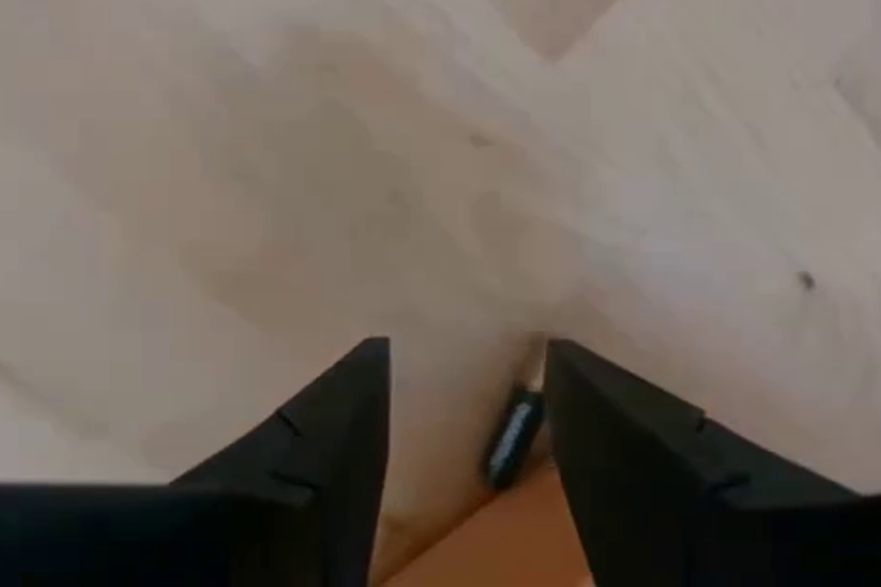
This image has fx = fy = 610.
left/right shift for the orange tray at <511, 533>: 1.4 centimetres right
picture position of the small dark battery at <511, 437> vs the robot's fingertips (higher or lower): lower
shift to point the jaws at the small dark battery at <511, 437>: 1.5 centimetres right, 5.0 centimetres down
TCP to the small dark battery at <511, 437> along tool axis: 4.2 centimetres
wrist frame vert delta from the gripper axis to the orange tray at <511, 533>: 6.7 centimetres down
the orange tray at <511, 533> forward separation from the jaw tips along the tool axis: 2.5 centimetres
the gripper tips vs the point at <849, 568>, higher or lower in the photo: higher
